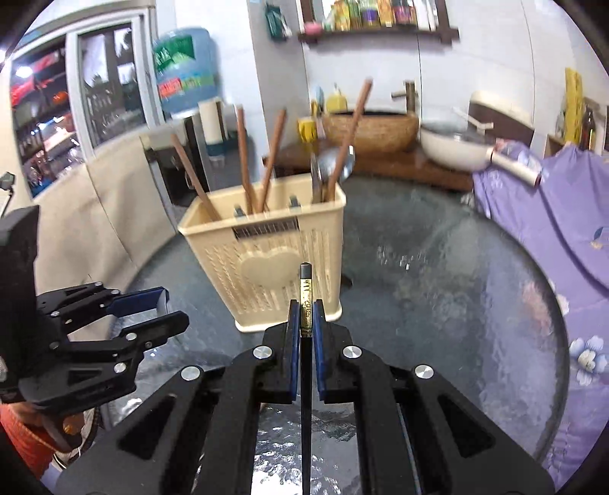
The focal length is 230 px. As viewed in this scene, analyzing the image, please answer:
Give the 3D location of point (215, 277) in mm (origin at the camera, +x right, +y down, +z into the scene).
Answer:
(-86, 31, 215)

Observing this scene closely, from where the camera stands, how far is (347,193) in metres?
0.550

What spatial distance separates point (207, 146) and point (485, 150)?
96.9 centimetres

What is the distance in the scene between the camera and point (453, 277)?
0.983 feet

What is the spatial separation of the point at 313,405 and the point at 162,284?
32.4 centimetres

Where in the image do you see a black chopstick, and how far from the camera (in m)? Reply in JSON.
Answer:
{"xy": [305, 289], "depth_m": 0.123}

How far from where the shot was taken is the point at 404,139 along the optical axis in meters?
0.712

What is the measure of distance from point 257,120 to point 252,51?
31.4 centimetres

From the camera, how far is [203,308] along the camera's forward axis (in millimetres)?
312

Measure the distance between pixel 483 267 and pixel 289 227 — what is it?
330 millimetres

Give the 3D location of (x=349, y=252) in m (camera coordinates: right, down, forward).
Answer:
(0.073, 0.010, 0.376)

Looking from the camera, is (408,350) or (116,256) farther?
(116,256)

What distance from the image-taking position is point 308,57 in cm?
93.6

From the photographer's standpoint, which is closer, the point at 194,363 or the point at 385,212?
the point at 194,363

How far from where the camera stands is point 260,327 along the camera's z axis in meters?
0.273

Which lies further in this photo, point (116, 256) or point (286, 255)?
point (116, 256)

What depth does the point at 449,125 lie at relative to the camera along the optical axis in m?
0.643

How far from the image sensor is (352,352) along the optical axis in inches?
3.10
